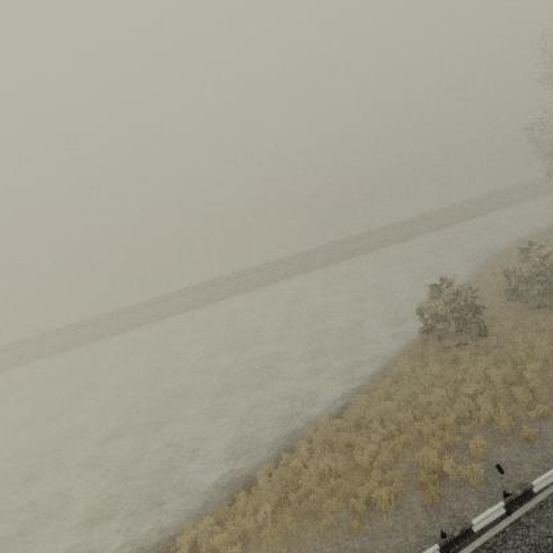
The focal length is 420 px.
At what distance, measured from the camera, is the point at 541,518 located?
34.4 feet

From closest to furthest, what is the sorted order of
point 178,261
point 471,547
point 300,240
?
point 471,547, point 300,240, point 178,261

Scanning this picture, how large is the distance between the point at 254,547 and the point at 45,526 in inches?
346

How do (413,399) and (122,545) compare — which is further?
(413,399)

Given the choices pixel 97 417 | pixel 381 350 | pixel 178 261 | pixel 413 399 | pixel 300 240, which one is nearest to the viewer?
pixel 413 399

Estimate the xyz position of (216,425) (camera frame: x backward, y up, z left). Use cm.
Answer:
(-1977, -641, 249)

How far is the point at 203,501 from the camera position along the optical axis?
50.3ft

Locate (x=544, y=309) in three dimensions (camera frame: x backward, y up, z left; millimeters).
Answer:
(-19699, -1611, -13213)

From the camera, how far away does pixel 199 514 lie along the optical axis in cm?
1479

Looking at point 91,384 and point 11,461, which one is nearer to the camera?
point 11,461

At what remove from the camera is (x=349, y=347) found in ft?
75.5

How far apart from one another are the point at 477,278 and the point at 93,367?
1050 inches

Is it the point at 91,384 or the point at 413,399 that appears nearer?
the point at 413,399

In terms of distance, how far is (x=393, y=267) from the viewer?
33.9 metres

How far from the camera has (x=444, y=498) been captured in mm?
12100

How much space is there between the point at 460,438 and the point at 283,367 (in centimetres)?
1088

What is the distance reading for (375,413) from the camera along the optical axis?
1601 centimetres
